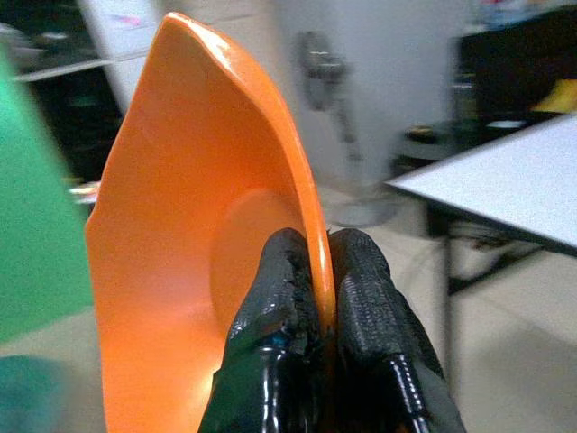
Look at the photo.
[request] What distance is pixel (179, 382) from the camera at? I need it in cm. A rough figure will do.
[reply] ~18 centimetres.
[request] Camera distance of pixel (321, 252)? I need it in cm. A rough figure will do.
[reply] ~7 centimetres.
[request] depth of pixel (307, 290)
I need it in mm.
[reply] ~68 millimetres.
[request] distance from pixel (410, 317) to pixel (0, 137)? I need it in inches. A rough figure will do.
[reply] ~19 inches.
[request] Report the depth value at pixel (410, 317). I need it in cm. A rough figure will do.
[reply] ~6 centimetres.
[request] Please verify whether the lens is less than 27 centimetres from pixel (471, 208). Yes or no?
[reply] No.
